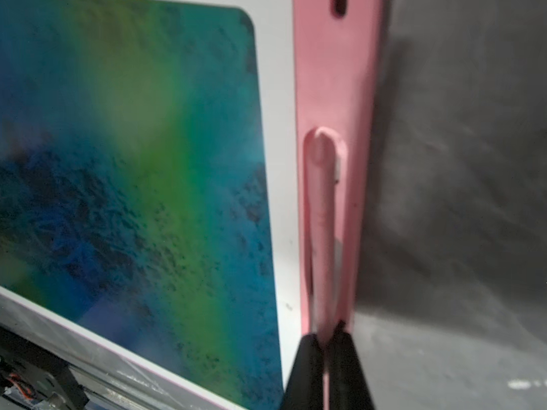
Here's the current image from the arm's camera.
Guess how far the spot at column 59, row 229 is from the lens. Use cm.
approximately 16.0 centimeters
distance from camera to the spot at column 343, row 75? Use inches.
approximately 2.5 inches
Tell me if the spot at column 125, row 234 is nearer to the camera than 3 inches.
no
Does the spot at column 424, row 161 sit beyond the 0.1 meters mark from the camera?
no
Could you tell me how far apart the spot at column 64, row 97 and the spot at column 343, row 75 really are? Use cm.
approximately 8.7 centimeters
